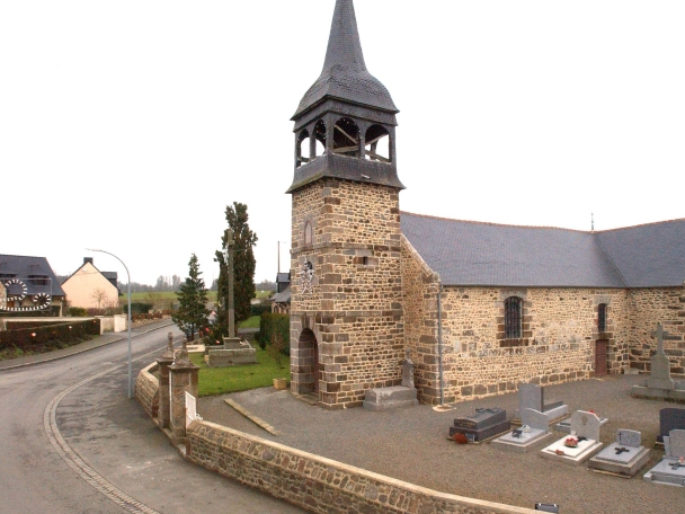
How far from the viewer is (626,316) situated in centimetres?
2341

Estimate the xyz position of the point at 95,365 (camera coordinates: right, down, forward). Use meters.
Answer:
(-16.44, 7.23, 33.90)

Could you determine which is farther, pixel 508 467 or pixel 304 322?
pixel 304 322

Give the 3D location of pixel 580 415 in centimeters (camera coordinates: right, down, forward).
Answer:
(637, 422, 1287)

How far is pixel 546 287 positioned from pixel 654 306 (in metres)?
6.26

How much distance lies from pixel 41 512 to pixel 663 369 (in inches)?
758

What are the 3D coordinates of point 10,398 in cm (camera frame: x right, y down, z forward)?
(-1520, 648, 2358)

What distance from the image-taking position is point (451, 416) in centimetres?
1621

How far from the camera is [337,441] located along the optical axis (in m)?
13.8

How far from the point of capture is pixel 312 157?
19.5 m

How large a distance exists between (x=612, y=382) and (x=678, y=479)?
38.5ft

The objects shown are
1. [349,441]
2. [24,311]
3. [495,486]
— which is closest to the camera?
[495,486]

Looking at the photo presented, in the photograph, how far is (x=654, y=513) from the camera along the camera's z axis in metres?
8.79

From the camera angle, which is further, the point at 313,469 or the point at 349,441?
the point at 349,441

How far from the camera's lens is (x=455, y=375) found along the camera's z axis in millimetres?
18049

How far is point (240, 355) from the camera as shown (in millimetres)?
28009

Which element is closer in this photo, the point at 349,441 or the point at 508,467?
the point at 508,467

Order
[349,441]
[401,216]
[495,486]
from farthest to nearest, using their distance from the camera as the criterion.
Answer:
[401,216], [349,441], [495,486]

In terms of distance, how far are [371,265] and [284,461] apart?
9.05 metres

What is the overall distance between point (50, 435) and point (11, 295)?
44389 mm

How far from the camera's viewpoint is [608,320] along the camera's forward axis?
2278 cm

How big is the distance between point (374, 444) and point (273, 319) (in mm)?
22299

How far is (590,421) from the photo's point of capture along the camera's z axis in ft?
41.5
